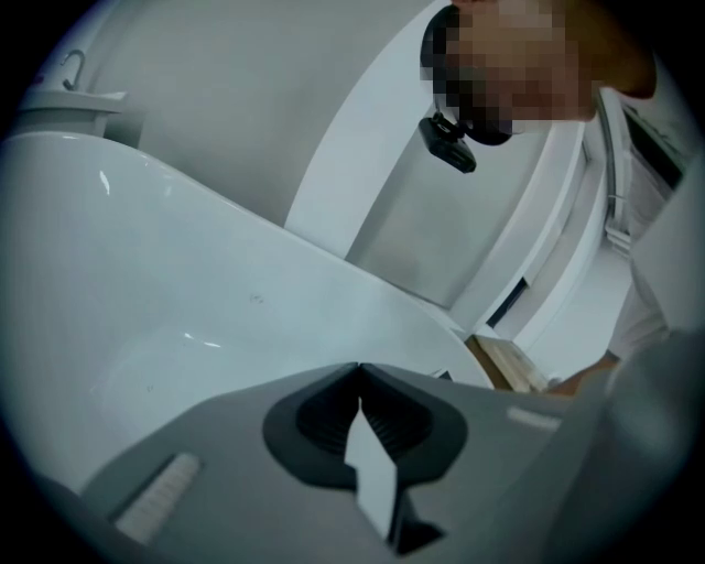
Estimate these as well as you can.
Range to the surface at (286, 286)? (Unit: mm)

Around 453 millimeters.

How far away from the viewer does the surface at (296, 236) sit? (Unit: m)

Around 0.422 meters.

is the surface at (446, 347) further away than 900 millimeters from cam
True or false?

False.

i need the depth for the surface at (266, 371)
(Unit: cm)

Around 46.4 centimeters.

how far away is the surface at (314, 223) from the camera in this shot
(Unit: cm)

Around 44.6 centimeters.

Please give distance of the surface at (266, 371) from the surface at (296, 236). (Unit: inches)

Around 17.3 inches.

